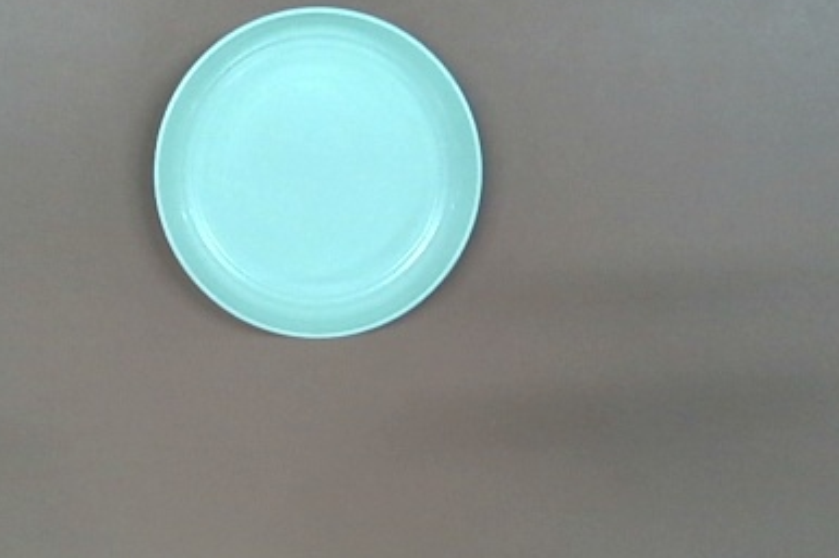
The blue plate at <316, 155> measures 0.197 meters across.
